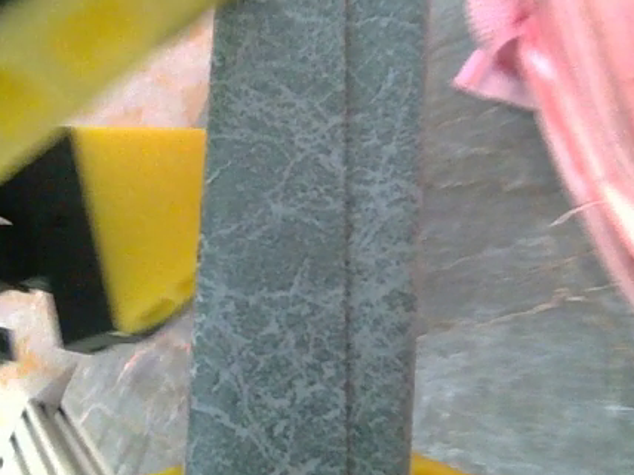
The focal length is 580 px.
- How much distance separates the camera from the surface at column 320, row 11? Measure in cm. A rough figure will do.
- I'd say 7 centimetres.
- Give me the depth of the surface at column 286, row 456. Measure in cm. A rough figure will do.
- Around 6 centimetres.
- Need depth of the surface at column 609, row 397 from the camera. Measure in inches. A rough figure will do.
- The depth is 9 inches.
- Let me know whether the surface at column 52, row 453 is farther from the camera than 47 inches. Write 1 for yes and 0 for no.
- 0
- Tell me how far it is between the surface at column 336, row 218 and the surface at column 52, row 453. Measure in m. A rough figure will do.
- It comes to 0.59 metres.
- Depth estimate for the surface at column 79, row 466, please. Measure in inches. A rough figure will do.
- I'd say 20 inches.
